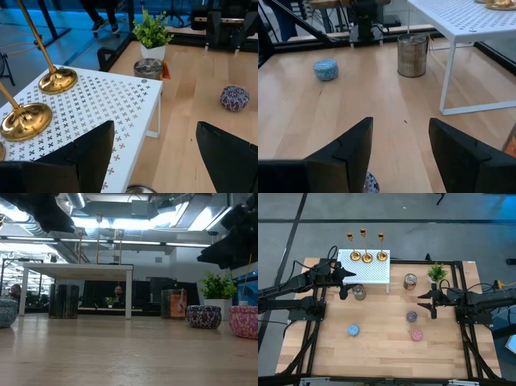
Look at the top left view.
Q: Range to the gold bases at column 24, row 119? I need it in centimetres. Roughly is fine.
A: The camera is separated from the gold bases at column 24, row 119 by 24 centimetres.
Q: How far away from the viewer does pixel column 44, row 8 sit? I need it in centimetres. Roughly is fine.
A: Pixel column 44, row 8 sits 281 centimetres from the camera.
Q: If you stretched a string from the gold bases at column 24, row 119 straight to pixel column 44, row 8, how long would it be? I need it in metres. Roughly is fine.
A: A straight line from the gold bases at column 24, row 119 to pixel column 44, row 8 would be 3.16 metres long.
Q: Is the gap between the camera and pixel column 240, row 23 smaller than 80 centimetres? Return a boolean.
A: True
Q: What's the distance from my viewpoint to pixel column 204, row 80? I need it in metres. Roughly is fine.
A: The camera sees pixel column 204, row 80 at a depth of 0.53 metres.
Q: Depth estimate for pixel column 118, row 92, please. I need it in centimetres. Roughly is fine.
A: Pixel column 118, row 92 appears at a camera distance of 29 centimetres.
